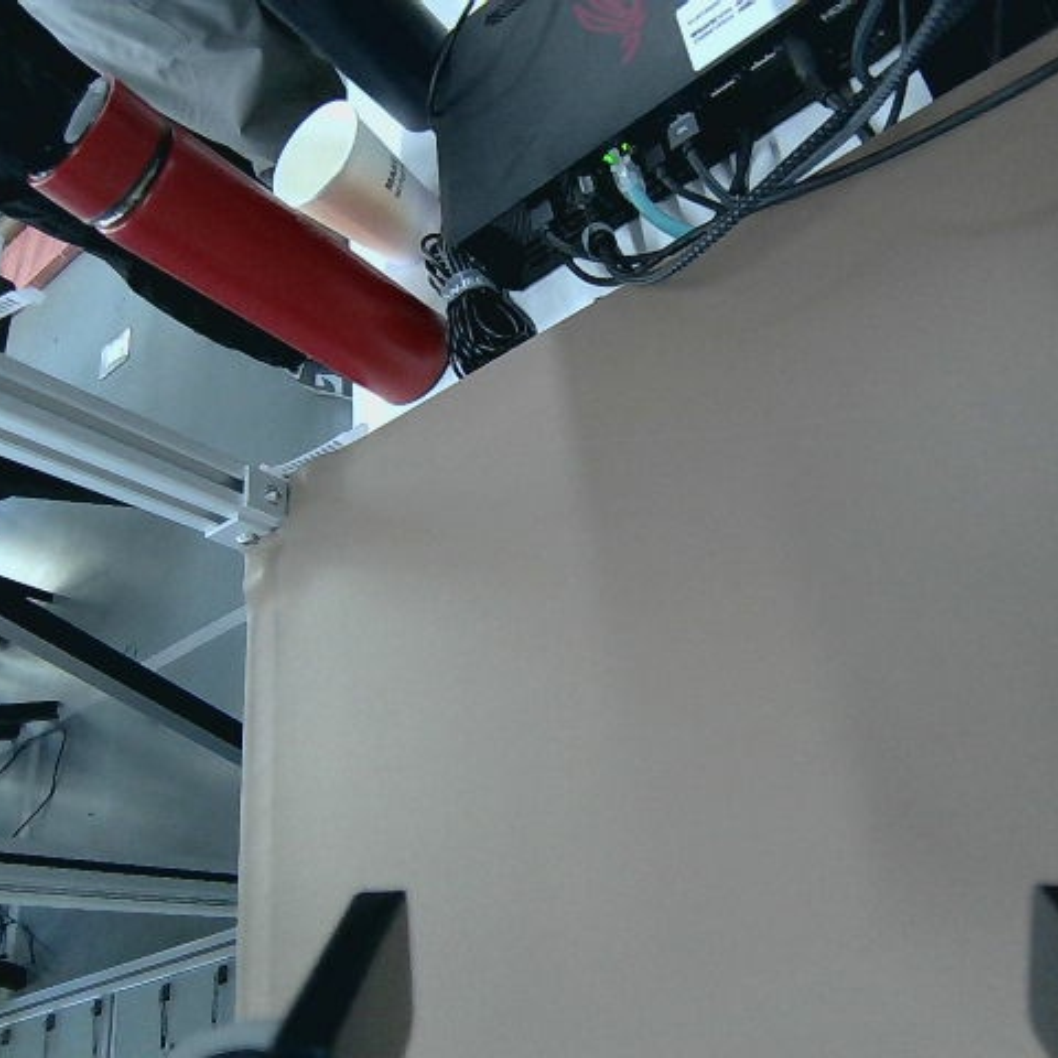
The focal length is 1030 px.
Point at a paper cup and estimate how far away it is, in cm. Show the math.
Pixel: (338, 175)
Edge pixels: (295, 132), (418, 255)
Size in pixels = √((418 − 295)² + (255 − 132)²) = 174 px
True size ≈ 10.2 cm
Depth = focal length × true size / size in pixels = 1030 × 10.2 / 174 = 60.4 cm
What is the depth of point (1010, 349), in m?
0.337
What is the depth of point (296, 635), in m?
0.491
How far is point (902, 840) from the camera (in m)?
0.305
